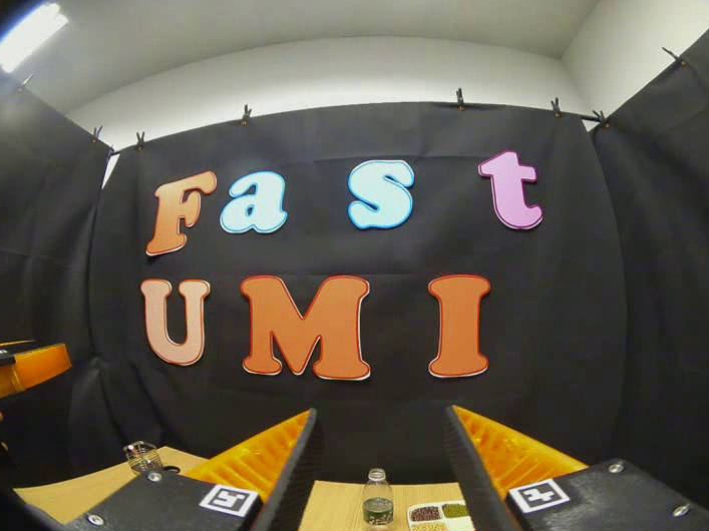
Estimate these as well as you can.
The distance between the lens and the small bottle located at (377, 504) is 17 in.
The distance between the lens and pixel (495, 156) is 34 in.
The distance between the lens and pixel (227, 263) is 35 in.
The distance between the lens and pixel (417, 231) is 33 in.
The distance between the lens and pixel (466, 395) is 29 in.
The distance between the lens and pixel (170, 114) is 56 in.
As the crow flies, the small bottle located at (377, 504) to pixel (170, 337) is 30 in.
